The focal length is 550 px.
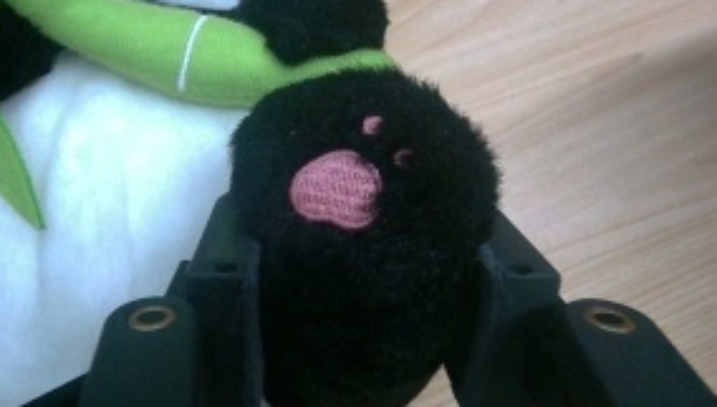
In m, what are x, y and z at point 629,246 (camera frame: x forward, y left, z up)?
(0.216, -0.100, -0.016)

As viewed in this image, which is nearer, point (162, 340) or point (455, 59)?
point (162, 340)

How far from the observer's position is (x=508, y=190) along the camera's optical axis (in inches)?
8.89

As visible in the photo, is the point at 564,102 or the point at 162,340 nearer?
the point at 162,340

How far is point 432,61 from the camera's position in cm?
26.3

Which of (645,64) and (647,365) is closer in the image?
(647,365)

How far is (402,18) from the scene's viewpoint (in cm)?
27.8

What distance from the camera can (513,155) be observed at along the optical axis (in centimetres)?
23.6

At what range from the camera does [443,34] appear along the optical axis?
0.898 ft

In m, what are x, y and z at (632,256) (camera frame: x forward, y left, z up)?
(0.214, -0.100, -0.020)

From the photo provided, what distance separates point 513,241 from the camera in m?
0.089

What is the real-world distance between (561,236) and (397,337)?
155 millimetres

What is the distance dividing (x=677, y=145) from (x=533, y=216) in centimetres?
7.5

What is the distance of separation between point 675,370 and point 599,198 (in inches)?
6.81

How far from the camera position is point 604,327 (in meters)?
0.073

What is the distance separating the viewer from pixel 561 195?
22.6 centimetres

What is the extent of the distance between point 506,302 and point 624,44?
0.241 meters
